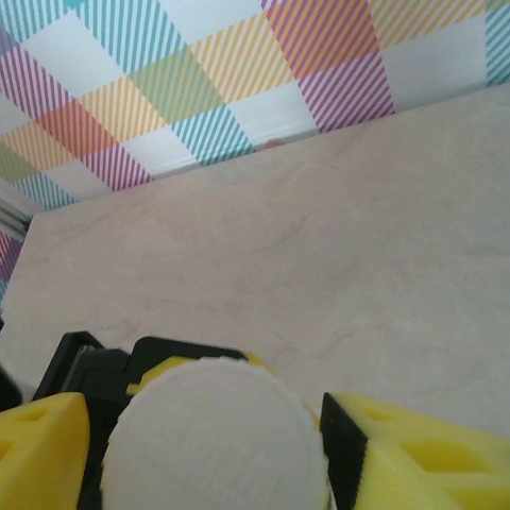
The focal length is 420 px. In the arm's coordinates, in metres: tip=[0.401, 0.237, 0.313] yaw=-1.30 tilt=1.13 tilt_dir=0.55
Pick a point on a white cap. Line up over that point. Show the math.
White cap: pixel (214, 436)
Where the gripper would land: (204, 413)
Error right in the image: about 0.009 m
Error up in the image: about -0.008 m
Image right, in the arm's axes = (cos(yaw), sin(yaw)) = (cos(-1.30), sin(-1.30)) = (0.267, -0.964)
Image up, in the arm's axes = (-sin(yaw), cos(yaw)) = (0.964, 0.267)
Move = error right * image right + error up * image up = 0.009 * (0.267, -0.964) + (-0.008) * (0.964, 0.267) = (-0.005, -0.011) m
Goal = tip + move = (0.401, 0.237) + (-0.005, -0.011) = (0.396, 0.226) m
Distance to move = sqrt((-0.005)^2 + (-0.011)^2) = 0.012 m
Already lined up (within 0.02 m)? 0.012 < 0.02, so yes
